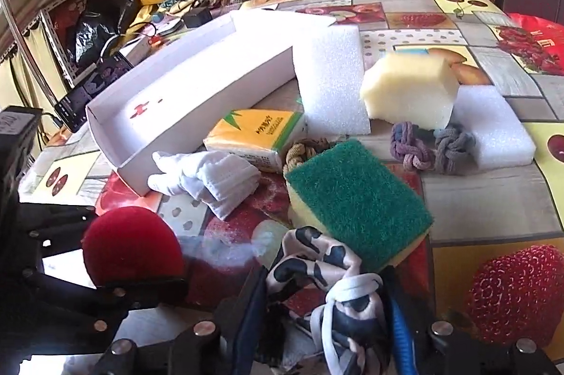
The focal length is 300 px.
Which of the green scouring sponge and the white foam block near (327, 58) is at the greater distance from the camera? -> white foam block
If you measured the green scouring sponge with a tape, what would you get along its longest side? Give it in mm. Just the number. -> 61
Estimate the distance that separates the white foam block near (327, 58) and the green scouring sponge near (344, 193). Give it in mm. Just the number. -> 124
